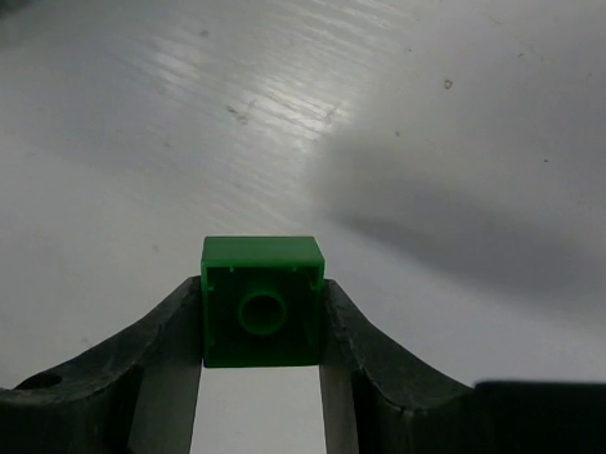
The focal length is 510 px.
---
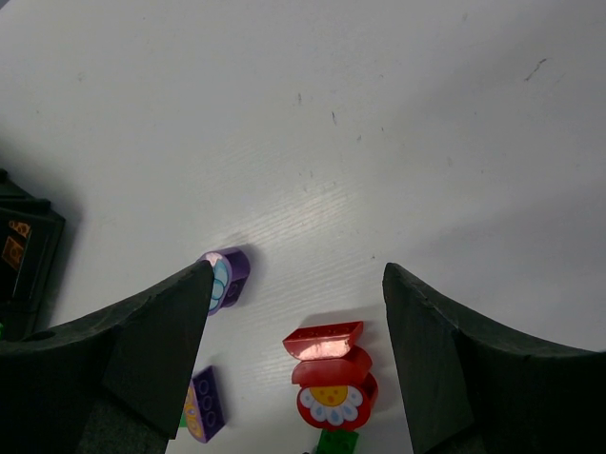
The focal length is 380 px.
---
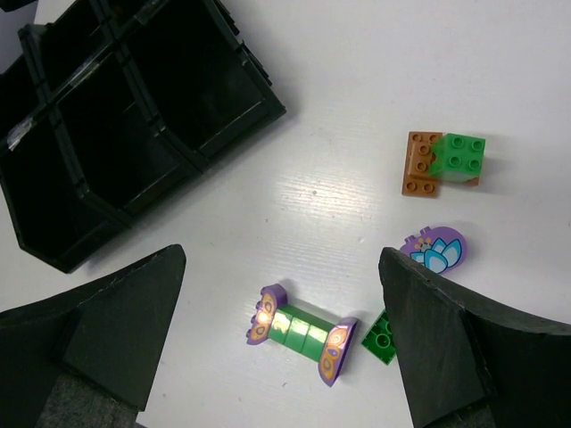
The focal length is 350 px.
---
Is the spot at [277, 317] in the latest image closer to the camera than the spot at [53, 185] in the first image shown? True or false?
false
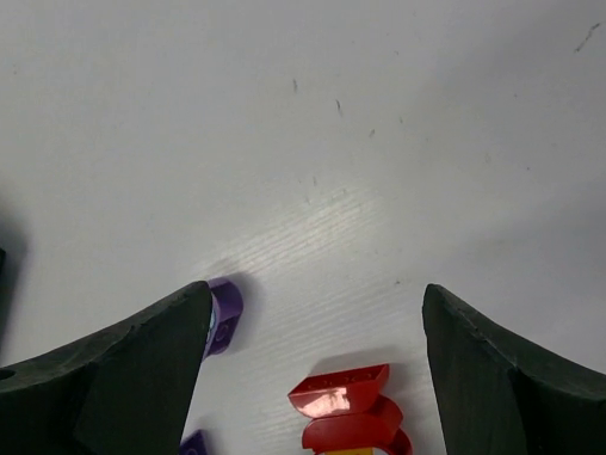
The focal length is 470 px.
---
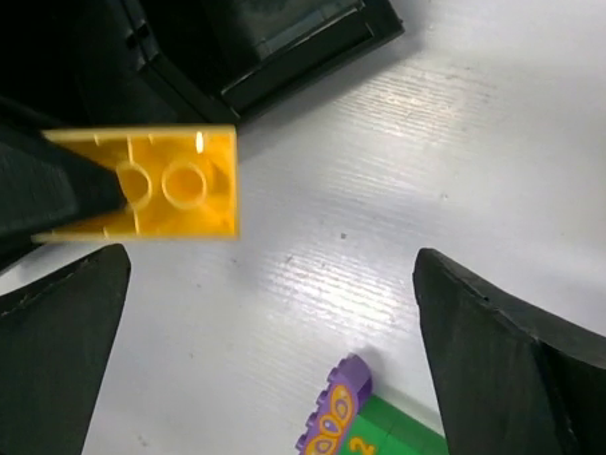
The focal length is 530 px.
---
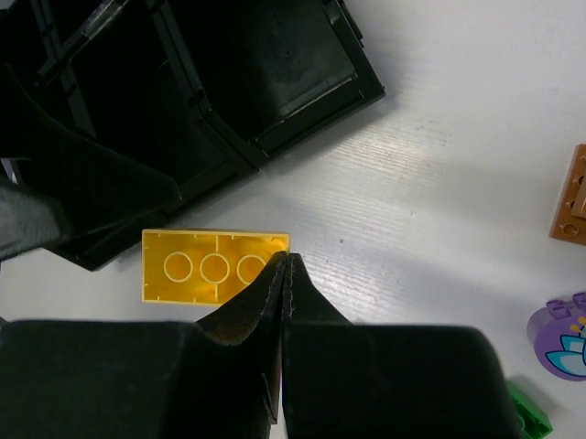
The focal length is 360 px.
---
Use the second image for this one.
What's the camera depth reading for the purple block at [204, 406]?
about 36.4cm
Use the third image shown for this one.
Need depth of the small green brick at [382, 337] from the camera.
about 32.7cm
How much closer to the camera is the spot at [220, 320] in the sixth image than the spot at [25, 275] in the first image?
18.4cm
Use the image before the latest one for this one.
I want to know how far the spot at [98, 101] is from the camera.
about 38.2cm
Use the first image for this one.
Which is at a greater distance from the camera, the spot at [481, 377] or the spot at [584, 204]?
the spot at [481, 377]
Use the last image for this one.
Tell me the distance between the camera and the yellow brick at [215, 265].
about 15.3cm
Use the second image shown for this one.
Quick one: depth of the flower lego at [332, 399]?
about 30.1cm
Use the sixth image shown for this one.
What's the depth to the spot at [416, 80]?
about 27.9cm
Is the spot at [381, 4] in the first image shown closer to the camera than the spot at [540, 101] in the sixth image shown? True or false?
true
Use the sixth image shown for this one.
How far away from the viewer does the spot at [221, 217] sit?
about 36.0cm
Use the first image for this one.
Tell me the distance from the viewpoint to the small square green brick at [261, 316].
about 13.0cm
